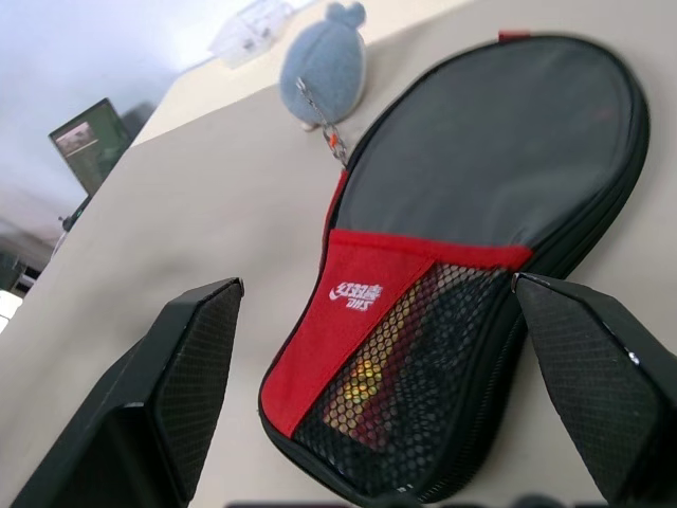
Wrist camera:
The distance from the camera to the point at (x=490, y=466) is 15.9 cm.
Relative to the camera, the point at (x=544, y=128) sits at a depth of 23.0 cm.
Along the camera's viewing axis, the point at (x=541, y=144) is 22.6 cm out.
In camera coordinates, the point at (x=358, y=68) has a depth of 35.5 cm.
